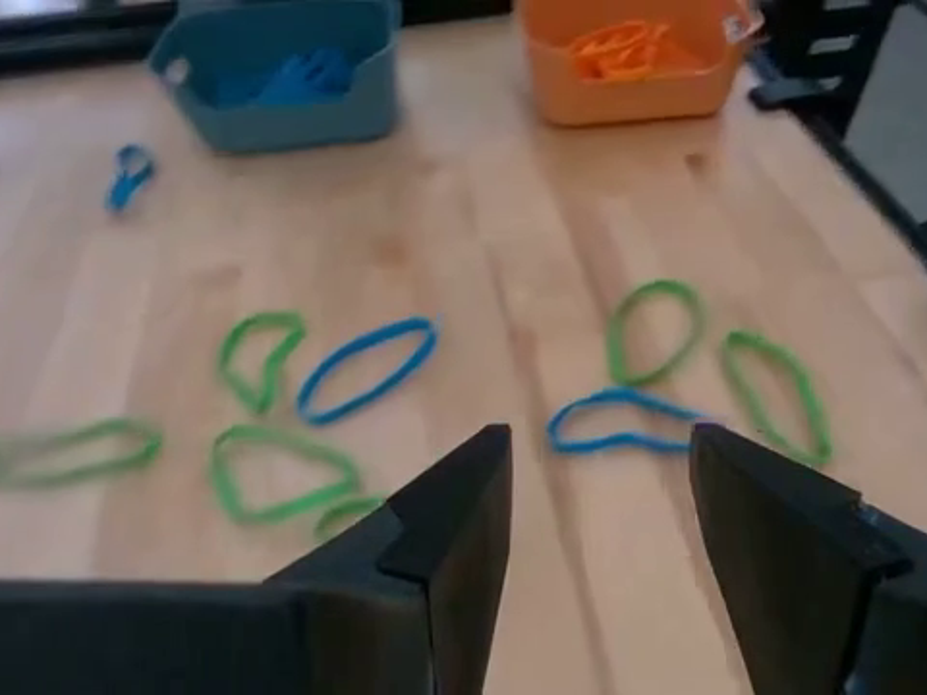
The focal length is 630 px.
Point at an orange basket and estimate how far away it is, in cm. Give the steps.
Pixel: (632, 58)
Opposite edges: (530, 62), (740, 62)
Apparent size = 740 - 530 = 210 px
Real size ≈ 13.8 cm
Distance from the camera = focal length · real size / apparent size = 630 · 13.8 / 210 = 41.4 cm
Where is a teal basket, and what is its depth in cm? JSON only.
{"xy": [224, 45], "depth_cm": 45.2}
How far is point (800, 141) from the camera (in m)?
0.419
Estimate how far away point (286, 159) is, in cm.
42.3
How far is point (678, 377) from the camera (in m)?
0.298
